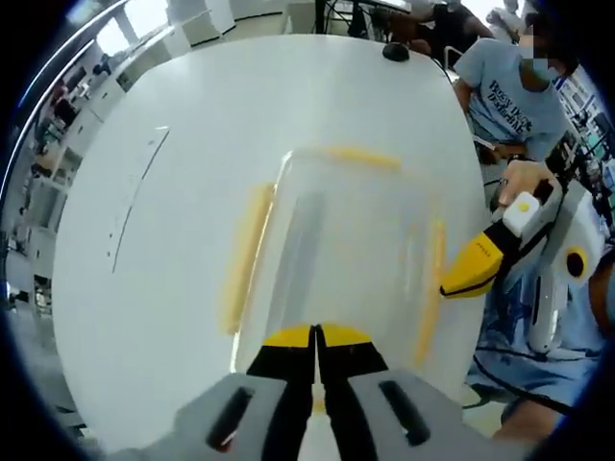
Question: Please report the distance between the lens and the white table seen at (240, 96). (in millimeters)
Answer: Estimated at 297 mm.

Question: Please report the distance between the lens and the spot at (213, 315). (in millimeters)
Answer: Estimated at 198 mm.

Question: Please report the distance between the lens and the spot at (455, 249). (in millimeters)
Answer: Estimated at 205 mm.

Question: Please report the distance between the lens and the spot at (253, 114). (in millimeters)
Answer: Estimated at 278 mm.

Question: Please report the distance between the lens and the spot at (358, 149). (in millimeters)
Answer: Estimated at 247 mm.

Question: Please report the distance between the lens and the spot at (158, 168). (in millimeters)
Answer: Estimated at 263 mm.

